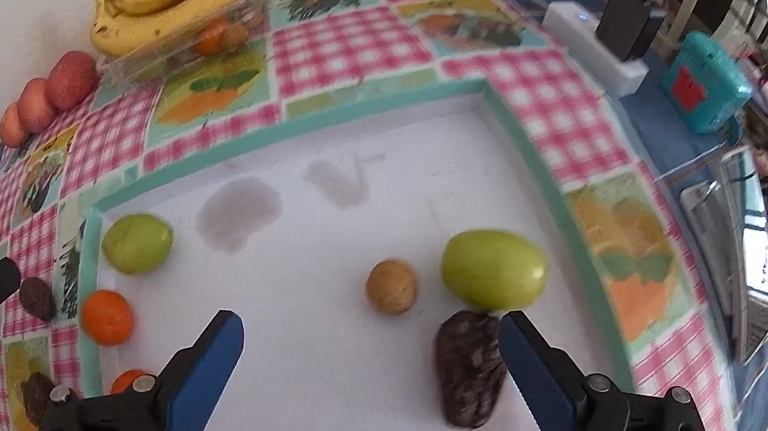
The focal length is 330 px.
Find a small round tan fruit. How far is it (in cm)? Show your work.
Pixel: (392, 286)
Edges: (389, 315), (393, 259)
Apparent span = sqrt((393 - 389)^2 + (315 - 259)^2) = 56 px
Actual span: about 2.6 cm
Distance = focal length * actual span / apparent span = 330 * 2.6 / 56 = 15.3 cm
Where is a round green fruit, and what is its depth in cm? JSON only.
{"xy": [137, 243], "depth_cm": 15.4}
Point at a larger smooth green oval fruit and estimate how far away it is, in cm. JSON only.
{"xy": [495, 269], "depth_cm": 13.4}
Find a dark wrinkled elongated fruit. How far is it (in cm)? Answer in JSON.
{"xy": [468, 373], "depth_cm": 12.2}
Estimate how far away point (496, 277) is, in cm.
13.3
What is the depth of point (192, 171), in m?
0.189
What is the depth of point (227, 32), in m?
0.246
